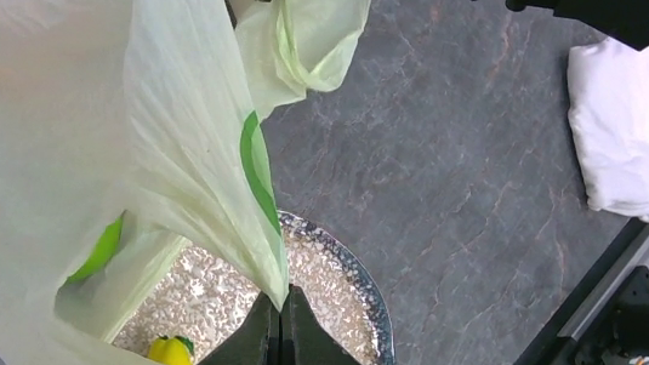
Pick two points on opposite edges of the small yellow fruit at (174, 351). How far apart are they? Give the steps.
Actual span ≈ 3.0 cm
Edge pixels: (151, 342), (192, 358)
Span in the image = sqrt((192 - 151)^2 + (358 - 342)^2) = 44 px
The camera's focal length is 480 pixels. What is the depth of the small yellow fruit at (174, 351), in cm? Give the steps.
Distance = focal length * actual span / span in the image = 480 * 3.0 / 44 = 32.7 cm
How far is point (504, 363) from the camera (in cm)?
51.3
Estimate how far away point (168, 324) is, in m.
0.363
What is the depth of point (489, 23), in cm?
57.5
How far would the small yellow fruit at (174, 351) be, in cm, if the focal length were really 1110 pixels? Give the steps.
Distance = focal length * actual span / span in the image = 1110 * 3.0 / 44 = 75.7 cm
